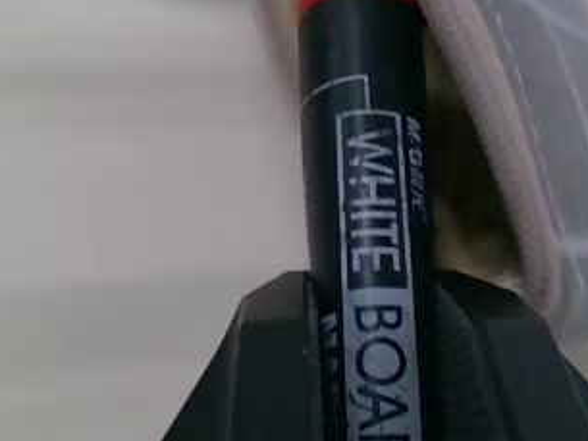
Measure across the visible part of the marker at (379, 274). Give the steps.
Real span ≈ 1.4 cm
Edge pixels: (312, 278), (430, 272)
Span in pixels = √((430 − 312)² + (278 − 272)²) = 118 px
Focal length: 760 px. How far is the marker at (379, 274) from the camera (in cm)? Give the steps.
Distance = focal length × real span ÷ span in pixels = 760 × 1.4 ÷ 118 = 9.0 cm
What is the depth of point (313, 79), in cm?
9.9
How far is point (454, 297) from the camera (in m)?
0.08
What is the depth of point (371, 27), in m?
0.10
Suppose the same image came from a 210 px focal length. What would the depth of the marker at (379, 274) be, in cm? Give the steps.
Distance = focal length × real span ÷ span in pixels = 210 × 1.4 ÷ 118 = 2.5 cm
